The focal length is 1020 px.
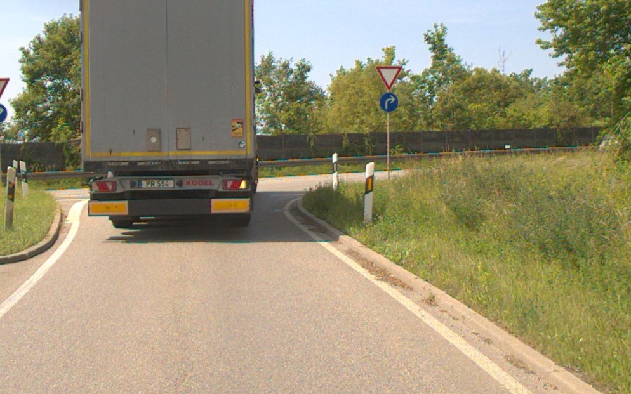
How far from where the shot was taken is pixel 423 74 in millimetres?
71818

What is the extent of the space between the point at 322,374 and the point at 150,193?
908 cm

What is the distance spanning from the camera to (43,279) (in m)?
10.9

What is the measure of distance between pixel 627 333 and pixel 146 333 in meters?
3.50

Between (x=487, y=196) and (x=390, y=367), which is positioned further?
(x=487, y=196)

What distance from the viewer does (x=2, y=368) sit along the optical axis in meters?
6.70

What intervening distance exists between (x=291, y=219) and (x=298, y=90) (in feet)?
136

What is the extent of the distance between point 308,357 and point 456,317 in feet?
6.66

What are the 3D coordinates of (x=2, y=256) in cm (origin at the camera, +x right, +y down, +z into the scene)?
(-384, 70, 1240)

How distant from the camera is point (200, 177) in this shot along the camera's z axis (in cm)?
1823

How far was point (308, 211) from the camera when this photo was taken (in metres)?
19.6

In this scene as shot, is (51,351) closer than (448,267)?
Yes

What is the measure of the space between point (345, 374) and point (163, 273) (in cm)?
510

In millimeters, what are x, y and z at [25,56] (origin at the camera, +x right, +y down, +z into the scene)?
(-16859, -7729, 58327)

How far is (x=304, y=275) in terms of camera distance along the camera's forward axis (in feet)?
37.0

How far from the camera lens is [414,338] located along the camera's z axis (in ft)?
25.6

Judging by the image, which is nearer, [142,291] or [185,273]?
[142,291]

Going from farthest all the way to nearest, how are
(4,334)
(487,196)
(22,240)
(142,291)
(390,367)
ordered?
(487,196) → (22,240) → (142,291) → (4,334) → (390,367)

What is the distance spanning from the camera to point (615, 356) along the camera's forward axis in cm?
646

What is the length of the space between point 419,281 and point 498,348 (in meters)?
2.82

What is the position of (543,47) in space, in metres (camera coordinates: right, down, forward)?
(7.22, -4.54, 32.80)

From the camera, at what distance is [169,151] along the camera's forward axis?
14.6 meters

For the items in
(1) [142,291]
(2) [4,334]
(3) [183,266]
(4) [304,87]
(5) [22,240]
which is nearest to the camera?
(2) [4,334]
